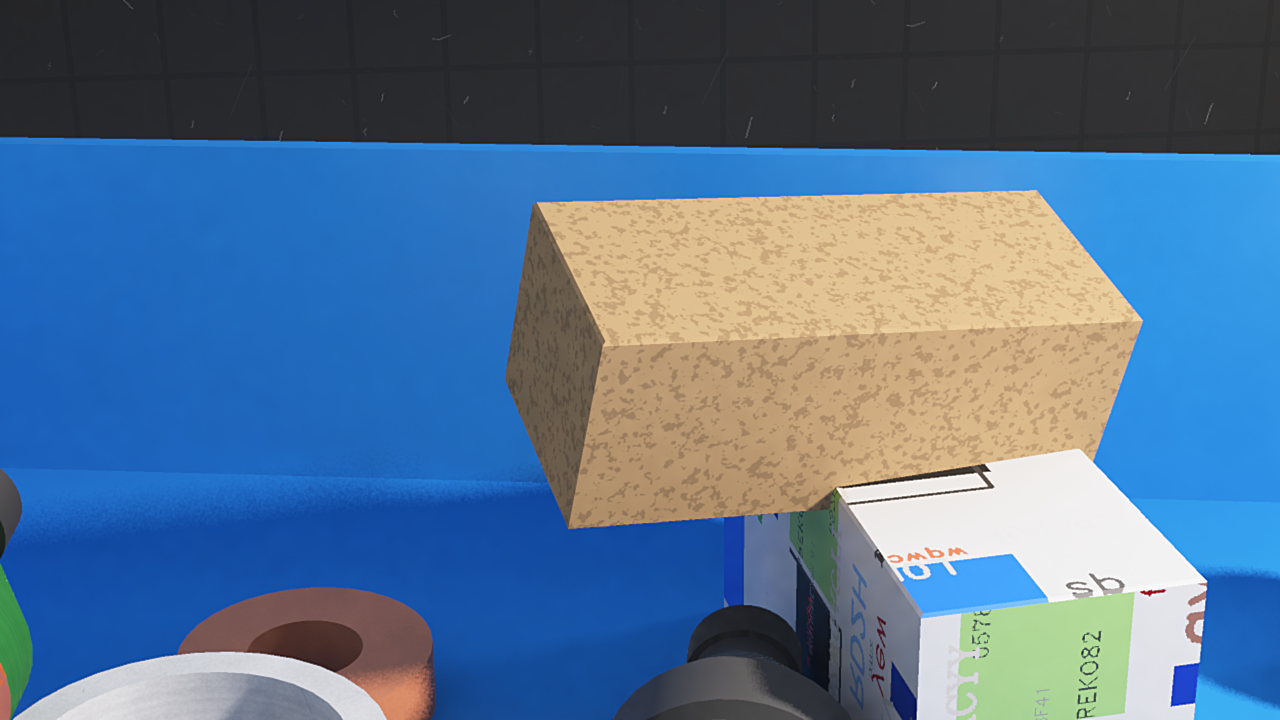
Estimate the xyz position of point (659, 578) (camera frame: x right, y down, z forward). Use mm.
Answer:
(6, 68, 691)

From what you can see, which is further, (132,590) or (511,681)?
(132,590)

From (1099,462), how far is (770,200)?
0.223m

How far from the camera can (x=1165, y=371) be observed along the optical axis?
718 millimetres

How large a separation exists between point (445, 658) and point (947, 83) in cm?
56.8

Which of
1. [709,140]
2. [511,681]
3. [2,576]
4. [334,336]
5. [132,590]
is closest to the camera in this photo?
[2,576]

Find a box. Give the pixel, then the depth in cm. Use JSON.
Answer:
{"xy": [803, 347], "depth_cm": 51.4}

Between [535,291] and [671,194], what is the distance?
6.90 inches

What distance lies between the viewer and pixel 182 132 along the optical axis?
3.645ft

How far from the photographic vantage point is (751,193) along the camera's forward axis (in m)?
0.707

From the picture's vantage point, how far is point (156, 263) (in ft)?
2.410

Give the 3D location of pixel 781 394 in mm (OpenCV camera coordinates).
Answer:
(33, 8, 521)

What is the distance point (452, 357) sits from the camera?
0.738m

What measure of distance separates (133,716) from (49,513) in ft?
0.671

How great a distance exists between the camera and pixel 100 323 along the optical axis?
74.5 cm

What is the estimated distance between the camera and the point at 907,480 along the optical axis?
547 mm

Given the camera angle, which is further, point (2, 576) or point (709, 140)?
point (709, 140)

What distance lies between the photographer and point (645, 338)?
500 mm
